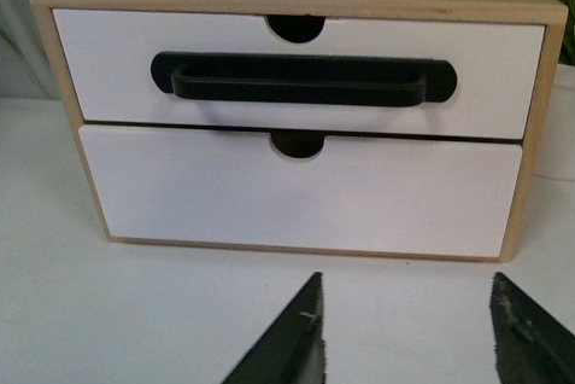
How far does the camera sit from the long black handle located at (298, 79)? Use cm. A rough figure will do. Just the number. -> 30
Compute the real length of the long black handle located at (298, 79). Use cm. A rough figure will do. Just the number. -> 20
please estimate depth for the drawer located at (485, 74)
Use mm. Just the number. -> 313
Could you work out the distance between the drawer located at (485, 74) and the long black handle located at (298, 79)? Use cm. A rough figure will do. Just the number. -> 12
